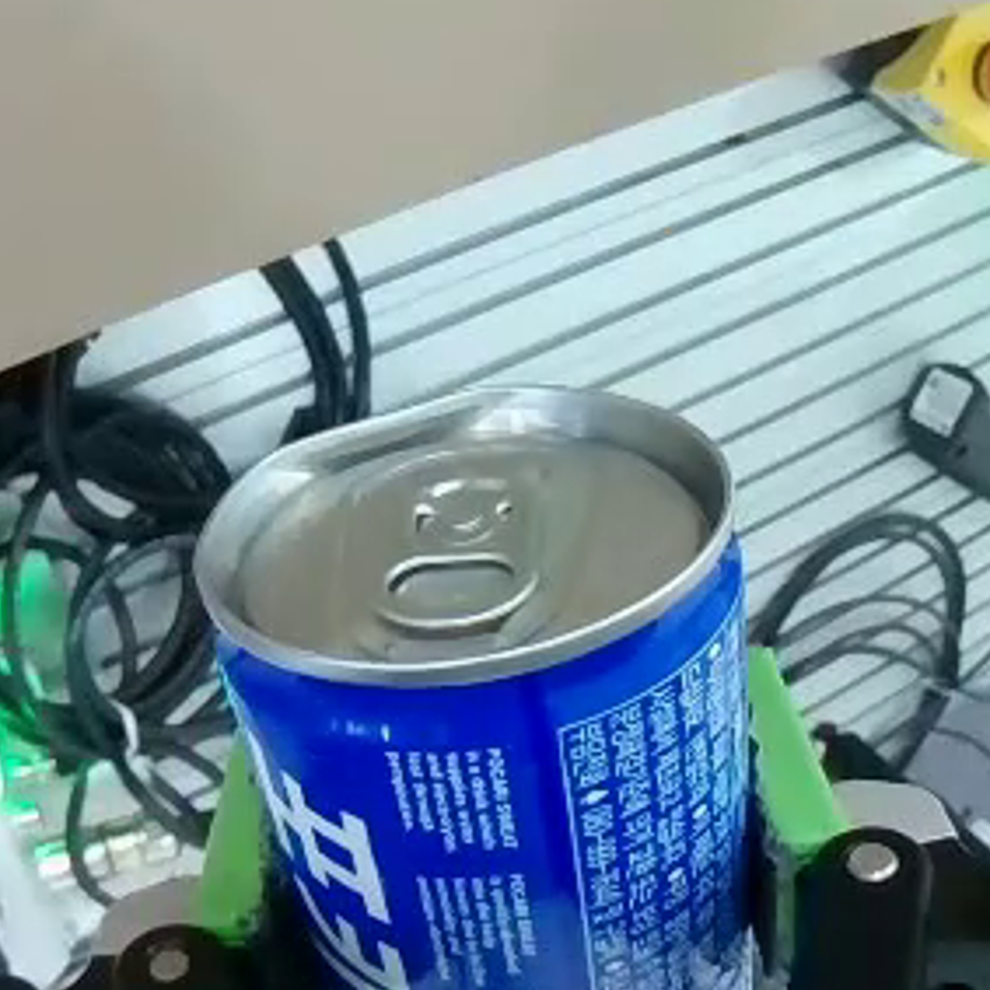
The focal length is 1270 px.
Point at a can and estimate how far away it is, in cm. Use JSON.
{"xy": [477, 596], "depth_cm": 10.7}
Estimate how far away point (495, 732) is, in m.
0.10
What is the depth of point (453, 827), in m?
0.10
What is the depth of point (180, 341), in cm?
49.7
